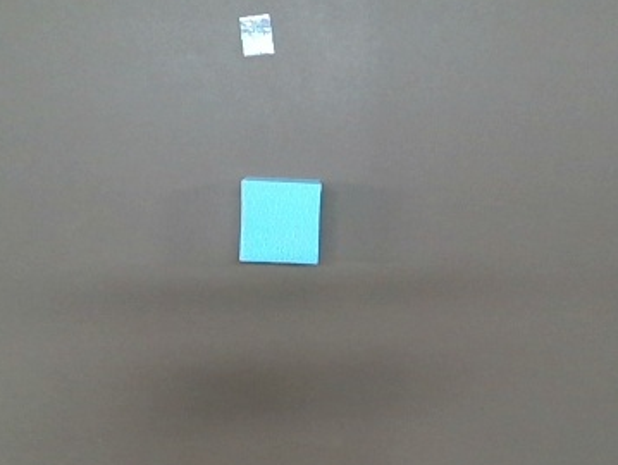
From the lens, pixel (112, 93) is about 0.536 metres away.
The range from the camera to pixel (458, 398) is 0.580 metres.
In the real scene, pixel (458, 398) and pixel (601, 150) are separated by 0.240 metres, point to point.
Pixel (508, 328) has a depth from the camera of 0.573 metres.
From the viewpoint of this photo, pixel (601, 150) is 0.554 metres away.
